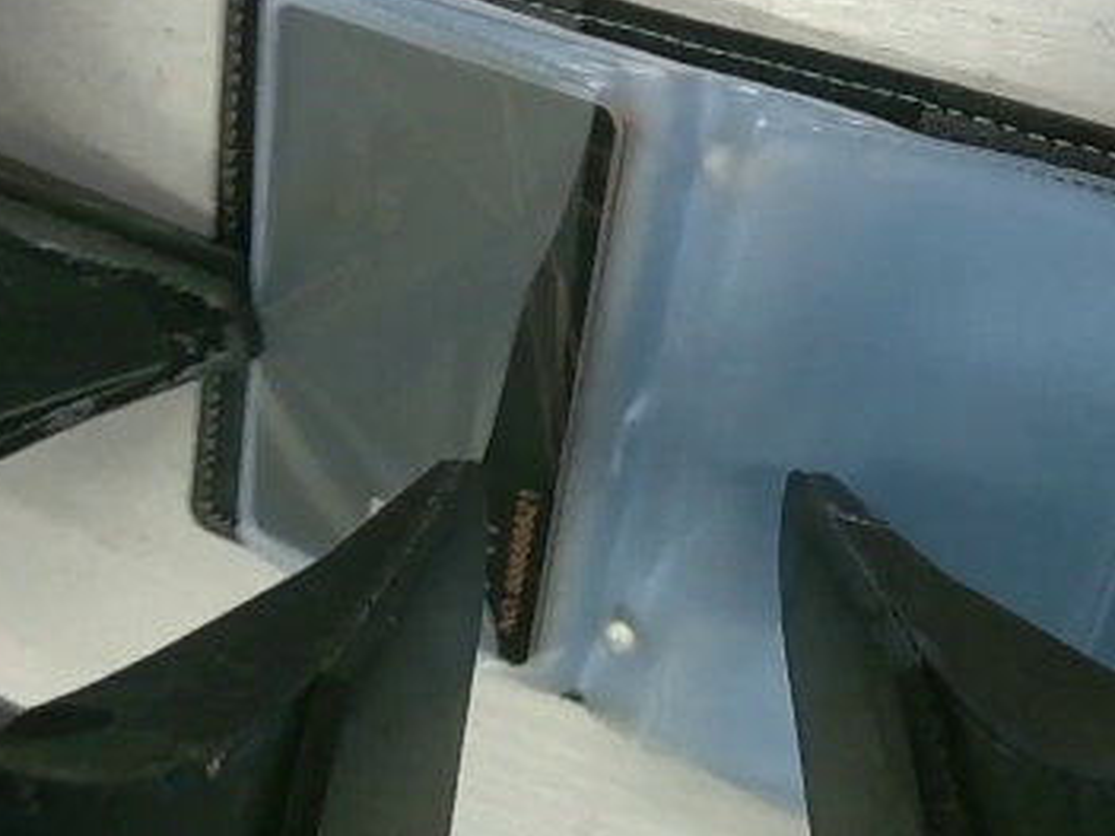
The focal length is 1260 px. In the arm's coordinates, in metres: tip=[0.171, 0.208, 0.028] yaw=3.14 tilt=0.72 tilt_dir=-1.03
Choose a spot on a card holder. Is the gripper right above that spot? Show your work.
Card holder: at (792, 163)
Going straight down, the gripper lands at: (695, 435)
Error right in the image: about 0.012 m
Error up in the image: about 0.037 m
Image right, in the arm's axes = (cos(yaw), sin(yaw)) = (cos(3.14), sin(3.14)) = (-1.000, 0.002)
Image up, in the arm's axes = (-sin(yaw), cos(yaw)) = (-0.002, -1.000)
Move = error right * image right + error up * image up = 0.012 * (-1.000, 0.002) + 0.037 * (-0.002, -1.000) = (-0.012, -0.037) m
Goal = tip + move = (0.171, 0.208) + (-0.012, -0.037) = (0.159, 0.171) m
Distance to move = sqrt((-0.012)^2 + (-0.037)^2) = 0.039 m
Lined up (within 0.02 m)? 0.039 >= 0.02, so no
